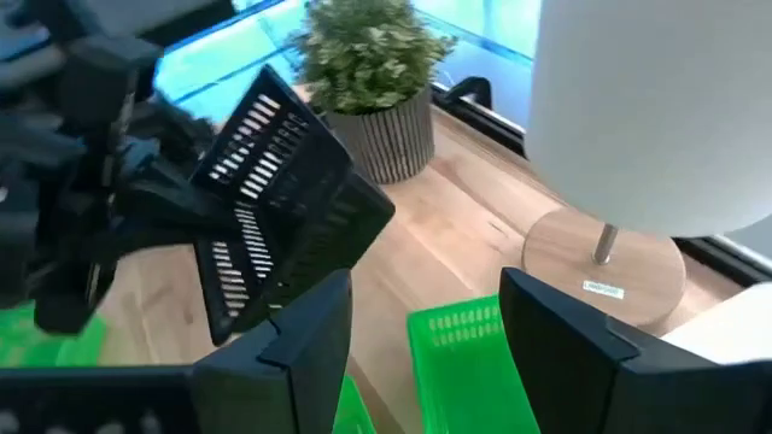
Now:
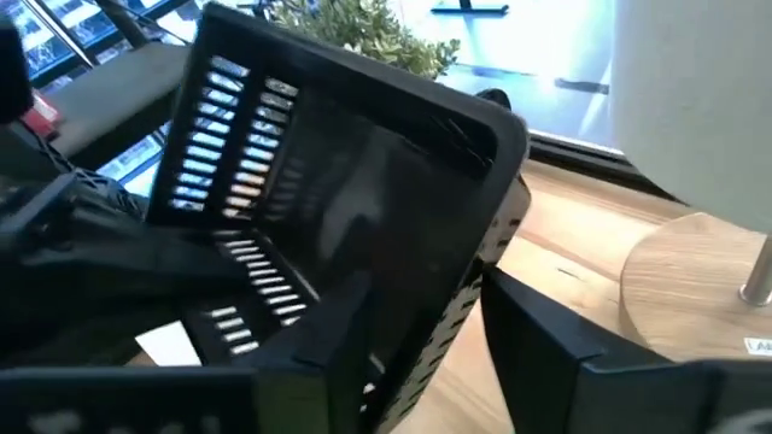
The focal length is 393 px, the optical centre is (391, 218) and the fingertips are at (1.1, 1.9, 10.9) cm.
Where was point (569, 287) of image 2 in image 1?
[494, 237]
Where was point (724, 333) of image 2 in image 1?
[574, 276]
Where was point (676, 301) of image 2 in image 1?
[553, 254]
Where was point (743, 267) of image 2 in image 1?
[595, 239]
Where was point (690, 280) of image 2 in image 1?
[566, 243]
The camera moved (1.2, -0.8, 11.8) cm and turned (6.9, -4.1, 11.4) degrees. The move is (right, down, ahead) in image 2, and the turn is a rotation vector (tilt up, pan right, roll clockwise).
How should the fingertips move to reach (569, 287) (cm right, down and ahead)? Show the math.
In image 1: (494, 237)
Lens distortion: small
Without the rotation = (494, 237) rotated by (-6.9, 4.1, -11.4) degrees = (532, 261)
Shift in x = 532 - 569 = -37 px
Pixels from centre = 532 - 391 = 141 px
Depth = (focal length * move right - pixels from centre * move ahead) / shift = (393 * 1.2 - 141 * 11.8) / (-37) = (471.6 - 1663.8) / (-37) = -1192.2 / (-37) = 32.2 cm
Right of the camera = (x - centre x) * depth / focal length = (569 - 391) * 32.2 / 393 = 14.6 cm
Down from the camera = (y - centre y) * depth / focal length = (287 - 218) * 32.2 / 393 = 5.7 cm
From the fingertips = (right, down, depth) - fingertips = (14.6, 5.7, 32.2) - (1.1, 1.9, 10.9) = (13.5, 3.8, 21.3) cm
If I closed now, would that point be between the fingertips? no
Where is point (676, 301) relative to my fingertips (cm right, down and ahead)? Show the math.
In image 1: (553, 254)
Lens distortion: small
Without the rotation = (553, 254) rotated by (-6.9, 4.1, -11.4) degrees = (598, 267)
Shift in x = 598 - 676 = -78 px
Pixels from centre = 598 - 391 = 207 px
Depth = (focal length * move right - pixels from centre * move ahead) / shift = (393 * 1.2 - 207 * 11.8) / (-78) = (471.6 - 2442.6) / (-78) = -1971 / (-78) = 25.3 cm
Right of the camera: about 18.6 cm
Down from the camera: about 5.5 cm
From the fingertips = (right, down, depth) - fingertips = (18.6, 5.5, 25.3) - (1.1, 1.9, 10.9) = (17.5, 3.6, 14.4) cm
If I closed now, would that point be between the fingertips? no
